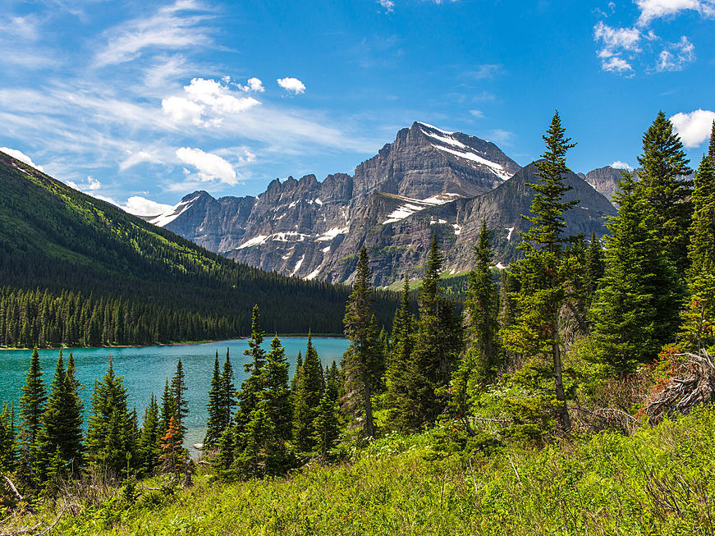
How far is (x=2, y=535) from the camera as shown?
10352 millimetres

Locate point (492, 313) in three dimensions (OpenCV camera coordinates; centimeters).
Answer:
(1236, 425, 3676)

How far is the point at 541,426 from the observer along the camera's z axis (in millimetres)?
15963

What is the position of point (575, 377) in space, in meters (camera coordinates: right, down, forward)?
(9.71, 4.90, 17.80)

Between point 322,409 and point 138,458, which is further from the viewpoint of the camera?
point 138,458

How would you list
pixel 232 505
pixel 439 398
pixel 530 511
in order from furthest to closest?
pixel 439 398
pixel 232 505
pixel 530 511

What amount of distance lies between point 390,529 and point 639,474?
5.16 meters

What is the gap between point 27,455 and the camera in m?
34.5

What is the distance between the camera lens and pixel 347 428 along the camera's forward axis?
4730cm

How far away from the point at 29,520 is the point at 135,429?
26.7 m

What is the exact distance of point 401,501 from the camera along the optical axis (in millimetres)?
10254

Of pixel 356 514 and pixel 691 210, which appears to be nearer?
pixel 356 514

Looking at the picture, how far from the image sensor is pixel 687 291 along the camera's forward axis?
22.3 metres

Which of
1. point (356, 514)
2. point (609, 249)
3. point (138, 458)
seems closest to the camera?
point (356, 514)

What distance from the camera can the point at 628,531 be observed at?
586 centimetres

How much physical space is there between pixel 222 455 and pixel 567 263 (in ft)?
96.6

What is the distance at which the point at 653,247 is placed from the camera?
2216 centimetres

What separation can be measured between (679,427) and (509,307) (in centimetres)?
3653

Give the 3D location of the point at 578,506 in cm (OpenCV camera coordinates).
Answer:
(410, 443, 744)

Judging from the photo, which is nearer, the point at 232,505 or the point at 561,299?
the point at 232,505

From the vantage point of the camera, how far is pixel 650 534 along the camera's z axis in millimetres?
5520

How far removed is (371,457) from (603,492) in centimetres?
1534

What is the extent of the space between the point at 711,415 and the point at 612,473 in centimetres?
397
